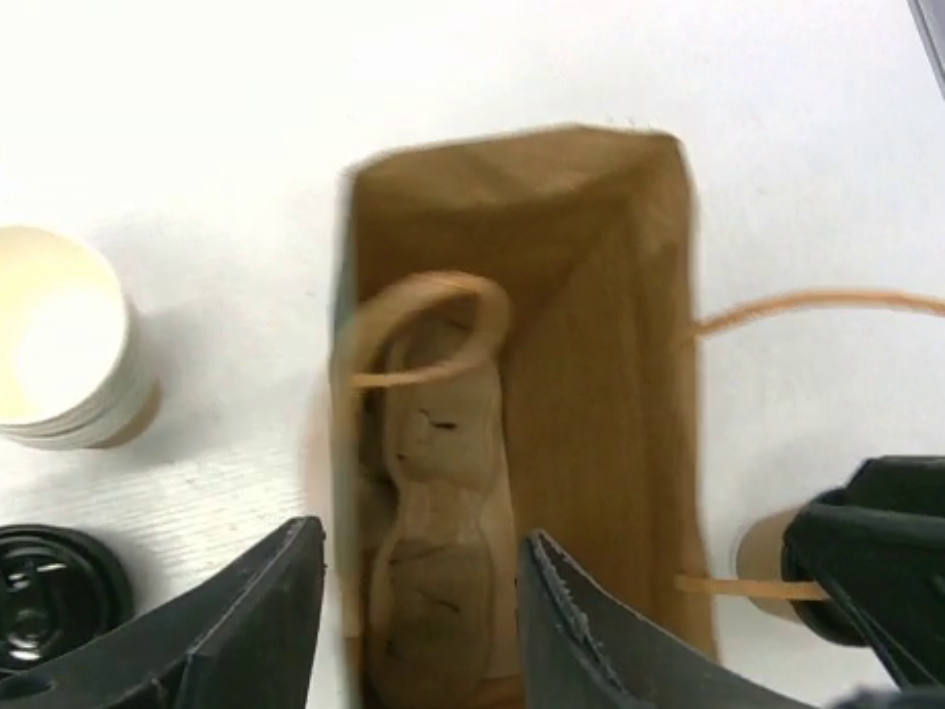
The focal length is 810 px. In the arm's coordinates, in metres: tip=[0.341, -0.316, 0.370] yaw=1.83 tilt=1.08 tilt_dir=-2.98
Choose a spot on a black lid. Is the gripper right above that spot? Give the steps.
Black lid: pixel (19, 595)
Spot straight below the gripper: (335, 583)
Error right in the picture ≈ -0.157 m
Error up in the picture ≈ -0.010 m
Picture right, in the arm's axes = (cos(yaw), sin(yaw)) = (cos(1.83), sin(1.83)) = (-0.256, 0.967)
Picture up, in the arm's axes = (-sin(yaw), cos(yaw)) = (-0.967, -0.256)
Move = error right * picture right + error up * picture up = -0.157 * (-0.256, 0.967) + (-0.010) * (-0.967, -0.256) = (0.050, -0.149) m
Target = tip + move = (0.341, -0.316) + (0.050, -0.149) = (0.391, -0.465) m
Length of the move = sqrt(0.050^2 + (-0.149)^2) = 0.157 m
Lined up (within 0.02 m)? 0.157 >= 0.02, so no
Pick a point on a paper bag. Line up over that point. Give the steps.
Paper bag: pixel (568, 216)
Spot straight below the gripper: (335, 583)
Error right in the picture ≈ 0.071 m
Error up in the picture ≈ 0.131 m
Picture right, in the arm's axes = (cos(yaw), sin(yaw)) = (cos(1.83), sin(1.83)) = (-0.256, 0.967)
Picture up, in the arm's axes = (-sin(yaw), cos(yaw)) = (-0.967, -0.256)
Move = error right * picture right + error up * picture up = 0.071 * (-0.256, 0.967) + 0.131 * (-0.967, -0.256) = (-0.145, 0.035) m
Target = tip + move = (0.341, -0.316) + (-0.145, 0.035) = (0.196, -0.281) m
Length of the move = sqrt((-0.145)^2 + 0.035^2) = 0.149 m
Already lined up (within 0.02 m)? 0.149 >= 0.02, so no
